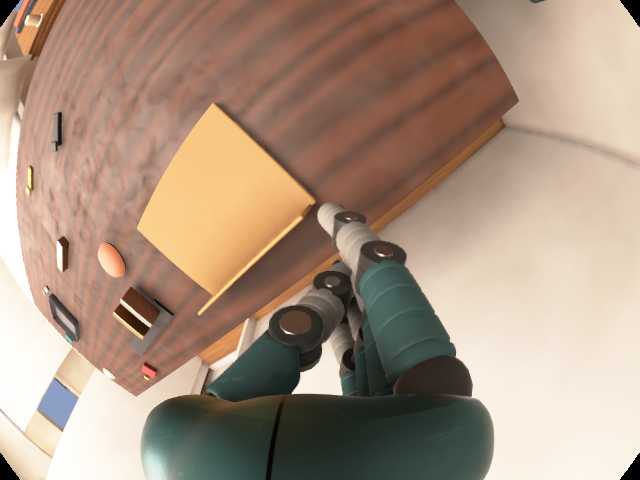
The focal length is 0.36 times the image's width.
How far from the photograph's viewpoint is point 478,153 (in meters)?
0.940

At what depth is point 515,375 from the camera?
1.034 ft

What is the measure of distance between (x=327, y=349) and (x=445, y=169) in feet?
3.313

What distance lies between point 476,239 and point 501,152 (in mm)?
539

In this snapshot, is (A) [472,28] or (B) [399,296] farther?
(A) [472,28]

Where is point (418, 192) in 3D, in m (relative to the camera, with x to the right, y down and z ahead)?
(0.497, -0.240, 1.079)

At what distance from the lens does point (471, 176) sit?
885 mm

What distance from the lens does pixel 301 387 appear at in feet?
2.557

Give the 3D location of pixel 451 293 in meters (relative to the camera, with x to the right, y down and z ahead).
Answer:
(0.403, 0.164, 0.617)

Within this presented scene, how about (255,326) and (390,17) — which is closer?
(390,17)

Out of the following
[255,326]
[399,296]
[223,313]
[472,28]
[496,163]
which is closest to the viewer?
[399,296]

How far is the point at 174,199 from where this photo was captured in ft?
0.601

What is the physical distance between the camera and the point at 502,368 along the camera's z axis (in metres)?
0.352

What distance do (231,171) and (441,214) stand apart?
36.83 inches

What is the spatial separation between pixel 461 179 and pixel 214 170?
1.097m

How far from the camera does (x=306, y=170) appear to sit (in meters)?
0.180

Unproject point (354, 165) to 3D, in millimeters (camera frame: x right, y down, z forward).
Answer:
(28, -60, 178)

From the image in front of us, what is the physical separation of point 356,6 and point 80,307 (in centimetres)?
65.7

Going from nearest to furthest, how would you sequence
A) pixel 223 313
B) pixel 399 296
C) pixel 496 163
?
pixel 399 296 < pixel 223 313 < pixel 496 163

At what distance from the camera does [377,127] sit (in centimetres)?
16.3

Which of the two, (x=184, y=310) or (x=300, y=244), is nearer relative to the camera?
(x=300, y=244)

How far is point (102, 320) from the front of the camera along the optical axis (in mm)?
298

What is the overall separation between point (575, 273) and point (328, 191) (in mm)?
650
